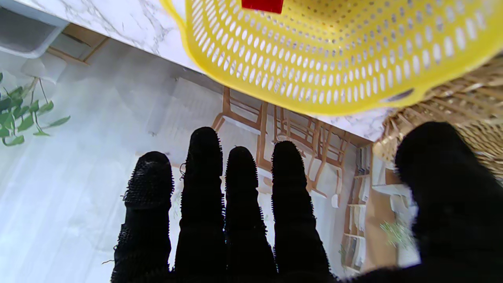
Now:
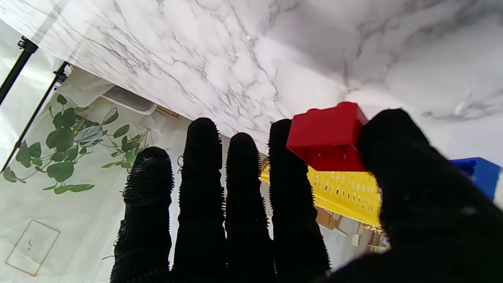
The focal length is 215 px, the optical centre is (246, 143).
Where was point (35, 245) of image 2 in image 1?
out of view
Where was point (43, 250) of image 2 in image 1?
out of view
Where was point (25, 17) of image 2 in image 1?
out of view
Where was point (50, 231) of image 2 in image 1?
out of view
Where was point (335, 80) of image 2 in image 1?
out of view
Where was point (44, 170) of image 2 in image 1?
out of view
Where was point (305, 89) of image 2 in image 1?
out of view
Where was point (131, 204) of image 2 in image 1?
on the gripper
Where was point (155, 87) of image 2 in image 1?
out of view
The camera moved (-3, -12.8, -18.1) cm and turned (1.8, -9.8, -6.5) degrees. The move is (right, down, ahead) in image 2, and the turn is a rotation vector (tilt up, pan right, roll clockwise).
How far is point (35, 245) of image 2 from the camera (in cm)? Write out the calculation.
In image 1: out of view, so can't triangulate
Estimated depth ≈ 58.6 cm
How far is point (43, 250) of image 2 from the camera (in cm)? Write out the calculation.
In image 1: out of view, so can't triangulate
Estimated depth ≈ 58.6 cm
